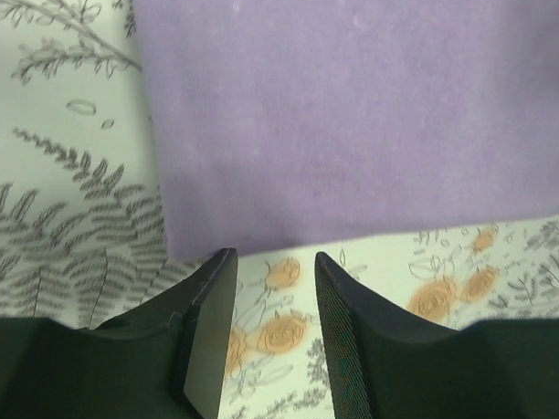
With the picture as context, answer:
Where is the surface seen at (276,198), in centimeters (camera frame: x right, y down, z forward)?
(-0.1, -0.5, 15.9)

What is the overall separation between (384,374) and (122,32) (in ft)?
0.406

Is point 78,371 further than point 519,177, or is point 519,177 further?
point 519,177

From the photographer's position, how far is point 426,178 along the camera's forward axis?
0.184m

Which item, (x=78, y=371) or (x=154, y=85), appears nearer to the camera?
(x=78, y=371)

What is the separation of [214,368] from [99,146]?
86mm

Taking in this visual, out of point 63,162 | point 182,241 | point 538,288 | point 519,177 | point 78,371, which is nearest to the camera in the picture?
point 78,371

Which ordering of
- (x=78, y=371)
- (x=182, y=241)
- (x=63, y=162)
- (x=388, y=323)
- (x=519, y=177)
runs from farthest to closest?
(x=519, y=177), (x=182, y=241), (x=63, y=162), (x=388, y=323), (x=78, y=371)

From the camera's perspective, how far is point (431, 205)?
194 mm

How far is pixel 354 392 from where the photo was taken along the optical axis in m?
0.069

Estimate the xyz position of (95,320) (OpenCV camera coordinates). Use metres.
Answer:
(-0.079, 0.048, 0.152)

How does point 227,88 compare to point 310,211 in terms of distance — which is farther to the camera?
point 310,211

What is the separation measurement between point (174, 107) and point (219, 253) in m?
0.057

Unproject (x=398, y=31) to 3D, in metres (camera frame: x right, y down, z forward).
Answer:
(0.049, -0.073, 0.148)

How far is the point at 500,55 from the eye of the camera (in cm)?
17.2

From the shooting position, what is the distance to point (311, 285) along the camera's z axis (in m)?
0.189

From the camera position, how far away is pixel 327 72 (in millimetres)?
144

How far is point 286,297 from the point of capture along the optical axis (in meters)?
0.186

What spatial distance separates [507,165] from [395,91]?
0.092 metres

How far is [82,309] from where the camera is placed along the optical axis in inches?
5.82

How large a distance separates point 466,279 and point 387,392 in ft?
0.698

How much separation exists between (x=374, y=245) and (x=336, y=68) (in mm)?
95

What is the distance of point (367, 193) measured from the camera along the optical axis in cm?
17.5
